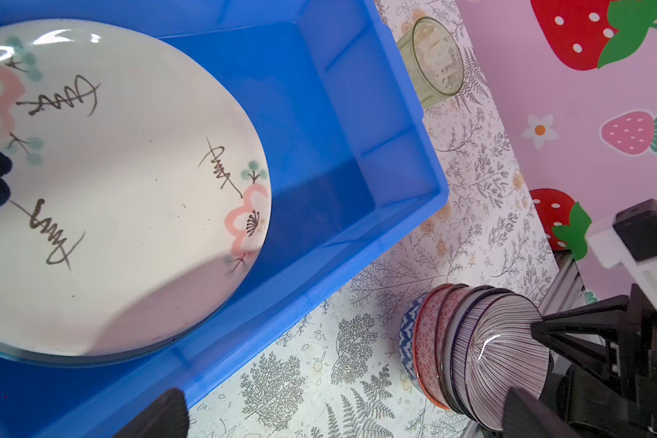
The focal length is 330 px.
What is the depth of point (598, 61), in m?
0.52
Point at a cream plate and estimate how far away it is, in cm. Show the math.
Position in the image: (84, 184)
Edges: (82, 21), (82, 360)
Size in the image = 360 - 21 = 339 px
Actual size ≈ 19.7 cm
Depth = focal length · actual size / size in the image = 330 · 19.7 / 339 = 19.2 cm
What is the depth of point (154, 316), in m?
0.21
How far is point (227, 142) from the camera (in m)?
0.26
